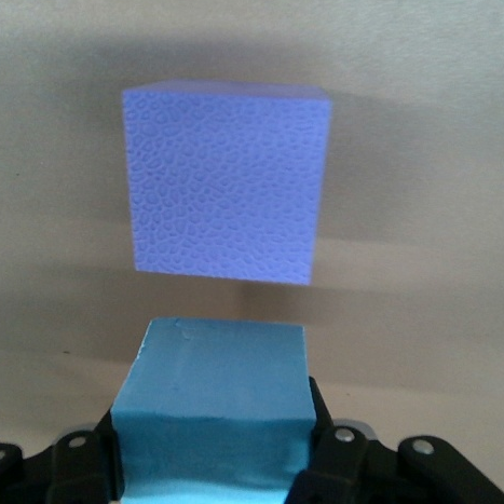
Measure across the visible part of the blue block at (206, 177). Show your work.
Physical size ≈ 5.8 cm
Opposite edges: (128, 171), (320, 186)
Apparent size = sqrt((320 - 128)^2 + (186 - 171)^2) = 193 px
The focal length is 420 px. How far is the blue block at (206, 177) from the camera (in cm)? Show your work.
Distance = focal length * physical size / apparent size = 420 * 5.8 / 193 = 12.6 cm
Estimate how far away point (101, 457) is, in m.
0.109
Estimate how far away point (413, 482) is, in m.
0.099
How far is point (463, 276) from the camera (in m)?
0.201
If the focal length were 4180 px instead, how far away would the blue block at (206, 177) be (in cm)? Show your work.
Distance = focal length * physical size / apparent size = 4180 * 5.8 / 193 = 125.6 cm
